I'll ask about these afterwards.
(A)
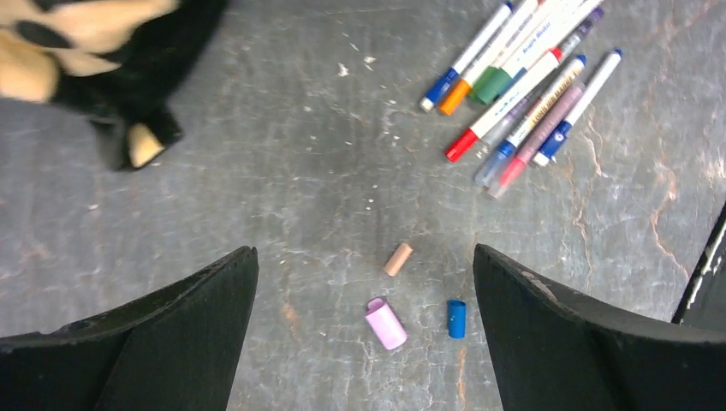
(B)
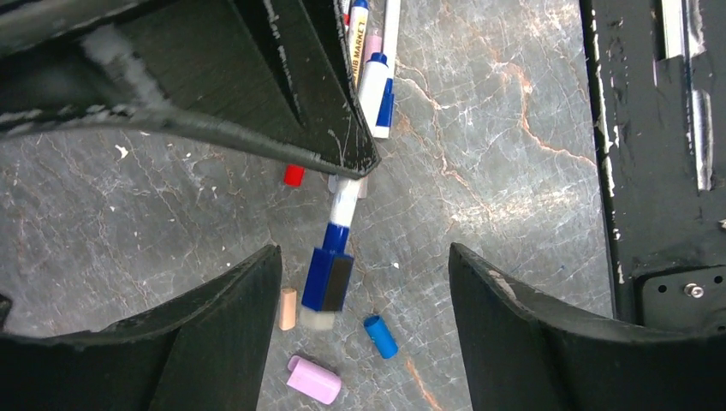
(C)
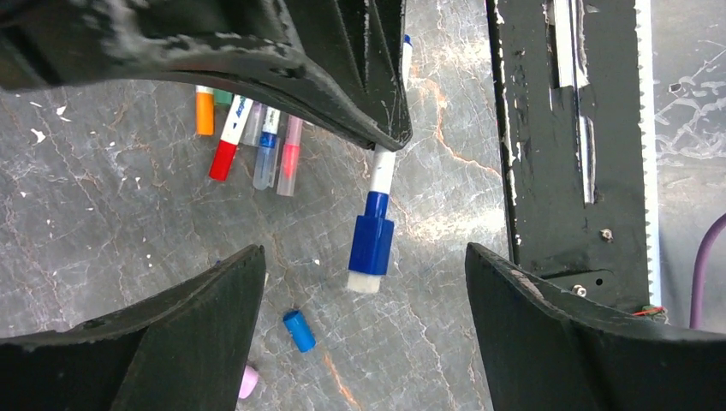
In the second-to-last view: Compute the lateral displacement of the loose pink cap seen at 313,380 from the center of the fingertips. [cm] 4 centimeters left.
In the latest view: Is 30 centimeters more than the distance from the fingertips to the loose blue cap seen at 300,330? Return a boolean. True
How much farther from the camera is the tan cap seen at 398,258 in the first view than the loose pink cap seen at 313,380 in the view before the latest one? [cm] 5 centimeters.
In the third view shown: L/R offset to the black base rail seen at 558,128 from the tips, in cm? 16 centimeters right.
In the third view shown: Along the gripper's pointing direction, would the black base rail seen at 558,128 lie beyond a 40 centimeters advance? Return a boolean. False
